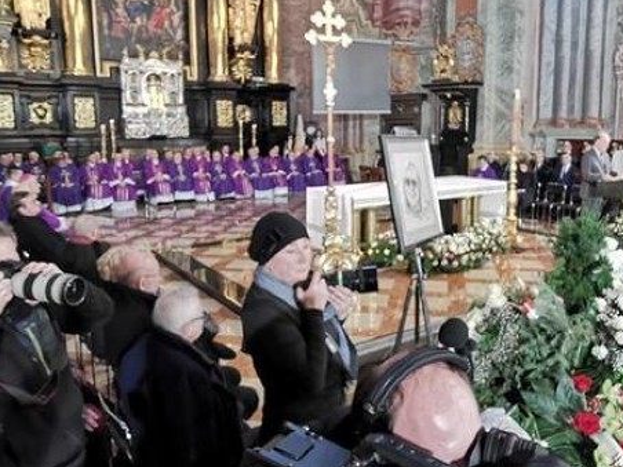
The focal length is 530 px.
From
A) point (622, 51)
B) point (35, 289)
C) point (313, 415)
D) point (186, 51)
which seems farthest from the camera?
point (186, 51)

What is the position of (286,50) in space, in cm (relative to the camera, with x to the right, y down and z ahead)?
(-80, -609, 1739)

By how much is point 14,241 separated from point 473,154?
38.8ft

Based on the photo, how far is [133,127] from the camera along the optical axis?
597 inches

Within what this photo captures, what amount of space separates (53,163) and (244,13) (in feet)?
23.7

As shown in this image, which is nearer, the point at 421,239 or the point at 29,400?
the point at 29,400

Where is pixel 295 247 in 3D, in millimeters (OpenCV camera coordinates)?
(-57, 50, 2162)

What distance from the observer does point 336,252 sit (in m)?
5.75

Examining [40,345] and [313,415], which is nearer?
[40,345]

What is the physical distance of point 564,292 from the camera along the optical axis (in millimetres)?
2353

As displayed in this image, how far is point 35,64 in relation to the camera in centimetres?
1374

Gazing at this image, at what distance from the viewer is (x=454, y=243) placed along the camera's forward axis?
691cm

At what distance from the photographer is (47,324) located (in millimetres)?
1816

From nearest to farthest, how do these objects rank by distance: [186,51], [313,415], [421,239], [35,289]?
[35,289] → [313,415] → [421,239] → [186,51]

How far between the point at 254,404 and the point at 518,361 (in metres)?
1.50

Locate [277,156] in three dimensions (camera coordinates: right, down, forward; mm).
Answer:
(-887, -2158, 14652)

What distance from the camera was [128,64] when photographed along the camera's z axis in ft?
49.0

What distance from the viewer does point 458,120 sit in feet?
41.9

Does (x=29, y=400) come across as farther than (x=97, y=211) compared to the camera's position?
No

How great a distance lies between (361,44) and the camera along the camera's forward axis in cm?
1210

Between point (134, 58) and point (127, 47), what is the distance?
39 cm

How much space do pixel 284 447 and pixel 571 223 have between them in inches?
74.1

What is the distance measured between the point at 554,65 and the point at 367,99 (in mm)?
4414
